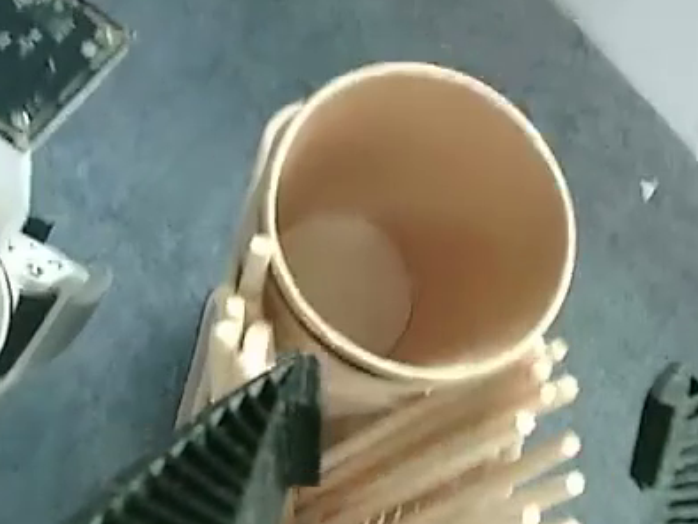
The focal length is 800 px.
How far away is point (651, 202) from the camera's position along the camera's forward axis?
459 millimetres

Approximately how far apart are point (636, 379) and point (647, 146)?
0.488 feet

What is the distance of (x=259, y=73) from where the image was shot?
0.41 m

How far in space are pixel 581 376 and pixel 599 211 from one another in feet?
0.33

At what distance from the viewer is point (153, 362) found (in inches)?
13.68

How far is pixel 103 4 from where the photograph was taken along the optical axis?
0.40 m

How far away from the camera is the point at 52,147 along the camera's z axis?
369mm

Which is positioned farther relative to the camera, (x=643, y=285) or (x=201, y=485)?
(x=643, y=285)

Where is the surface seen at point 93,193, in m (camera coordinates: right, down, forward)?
(-0.116, -0.031, 0.366)

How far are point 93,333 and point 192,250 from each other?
5.6 centimetres

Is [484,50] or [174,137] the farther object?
[484,50]

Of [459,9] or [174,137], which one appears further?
[459,9]

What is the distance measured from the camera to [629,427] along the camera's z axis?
402 mm

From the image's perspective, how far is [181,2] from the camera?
1.371 feet

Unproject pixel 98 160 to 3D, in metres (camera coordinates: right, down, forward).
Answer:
(-0.116, -0.047, 0.373)

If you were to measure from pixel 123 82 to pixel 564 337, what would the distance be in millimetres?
256

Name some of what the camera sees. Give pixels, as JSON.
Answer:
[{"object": "cup", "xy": [465, 199]}, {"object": "chopsticks", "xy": [465, 493]}]

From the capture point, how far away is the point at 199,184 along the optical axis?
1.253ft
